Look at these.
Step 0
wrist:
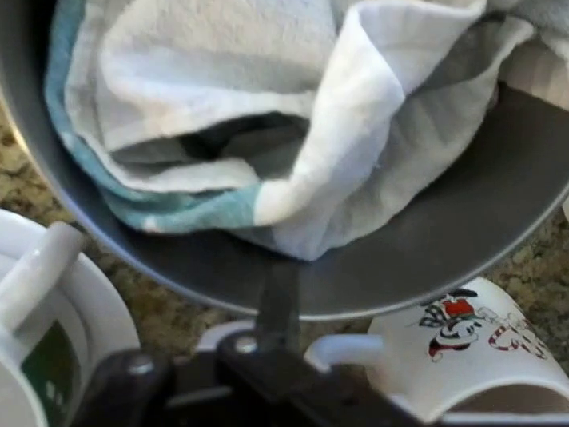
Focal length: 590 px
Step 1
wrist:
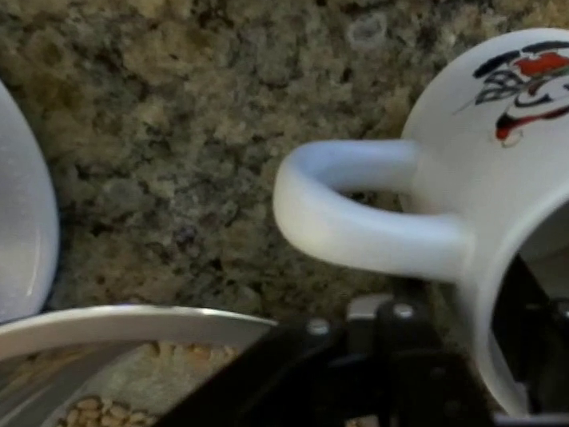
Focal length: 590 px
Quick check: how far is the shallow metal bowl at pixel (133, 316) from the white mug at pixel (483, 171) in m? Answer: 0.099 m
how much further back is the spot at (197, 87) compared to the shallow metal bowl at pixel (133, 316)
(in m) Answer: 0.047 m
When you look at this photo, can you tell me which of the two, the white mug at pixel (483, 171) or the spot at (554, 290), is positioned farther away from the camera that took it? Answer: the spot at (554, 290)
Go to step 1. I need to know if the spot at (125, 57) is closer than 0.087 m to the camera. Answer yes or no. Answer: no
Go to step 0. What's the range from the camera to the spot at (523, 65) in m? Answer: 0.223 m
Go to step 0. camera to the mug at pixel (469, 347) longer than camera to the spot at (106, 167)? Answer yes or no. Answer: yes
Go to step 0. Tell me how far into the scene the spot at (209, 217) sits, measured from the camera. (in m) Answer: 0.182 m
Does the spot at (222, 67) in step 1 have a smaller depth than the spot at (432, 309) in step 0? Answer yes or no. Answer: yes
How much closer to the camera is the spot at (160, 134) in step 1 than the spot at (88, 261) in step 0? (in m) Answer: 0.099 m
